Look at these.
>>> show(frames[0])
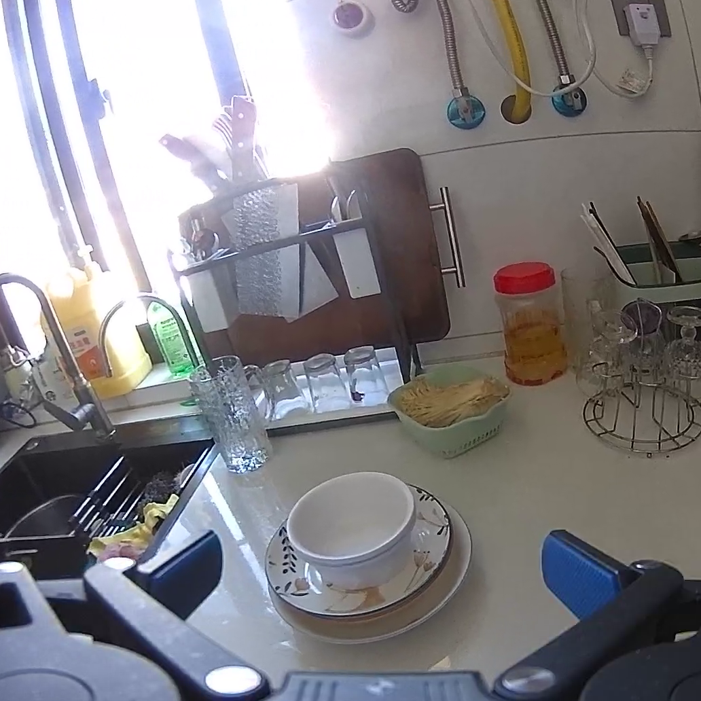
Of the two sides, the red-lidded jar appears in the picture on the right.
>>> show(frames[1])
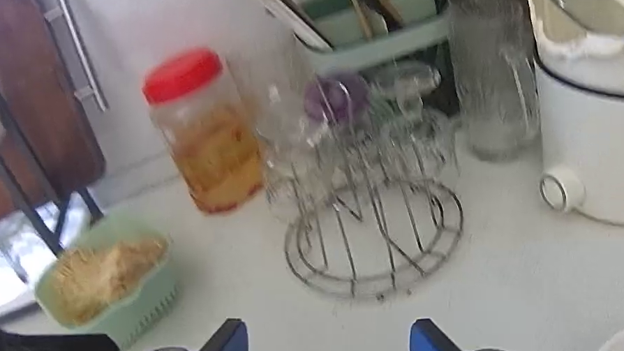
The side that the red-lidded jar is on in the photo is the left.
